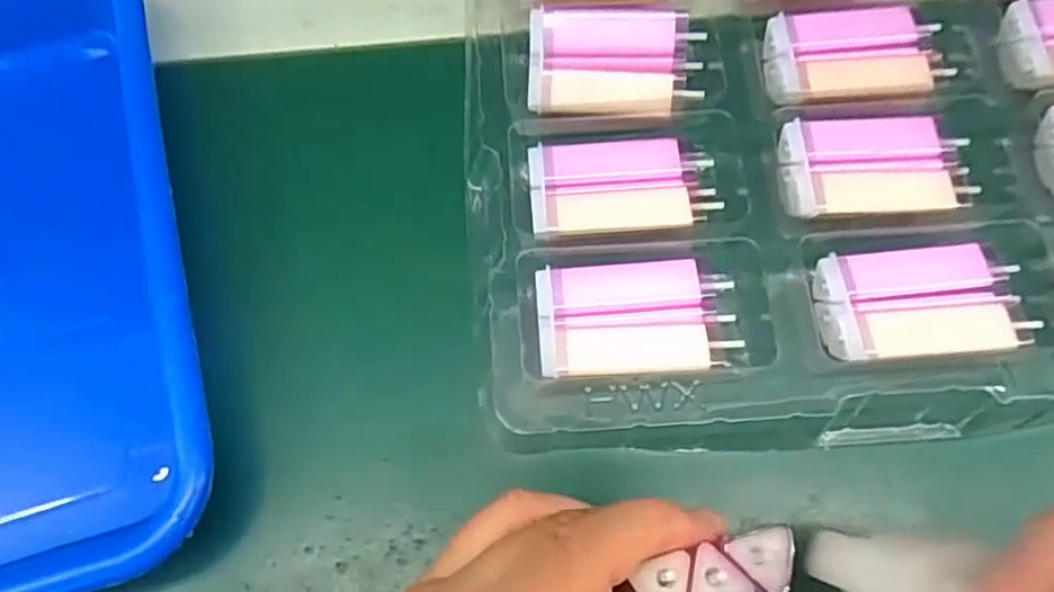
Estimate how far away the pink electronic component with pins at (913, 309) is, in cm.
24.6
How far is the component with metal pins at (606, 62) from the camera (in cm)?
28.4
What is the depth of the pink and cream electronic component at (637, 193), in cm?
26.3
